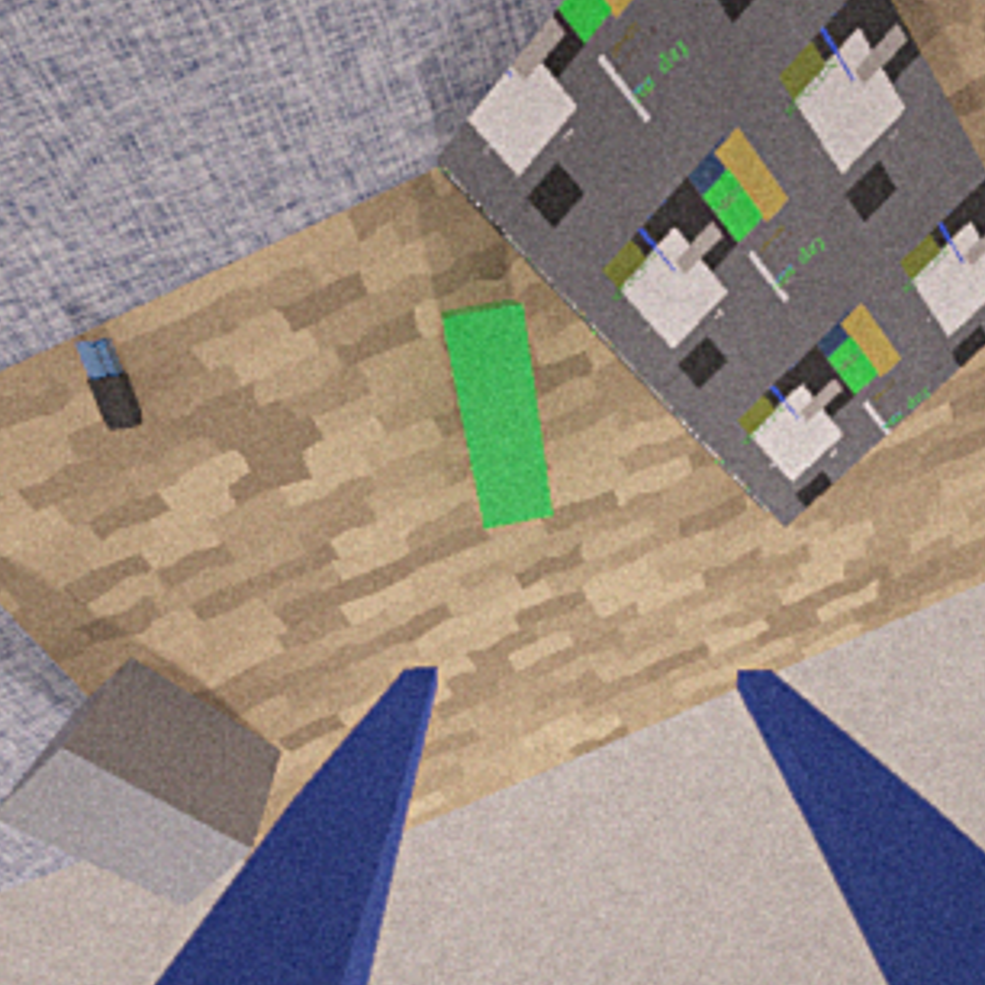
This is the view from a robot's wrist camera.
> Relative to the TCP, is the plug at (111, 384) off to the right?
No
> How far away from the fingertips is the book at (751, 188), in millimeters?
Around 236 mm
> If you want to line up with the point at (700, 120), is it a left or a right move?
Right
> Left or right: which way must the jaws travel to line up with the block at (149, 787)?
Left
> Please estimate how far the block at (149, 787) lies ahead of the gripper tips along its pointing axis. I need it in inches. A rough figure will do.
Around 5 in
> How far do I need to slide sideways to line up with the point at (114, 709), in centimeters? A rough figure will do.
Left: 21 cm
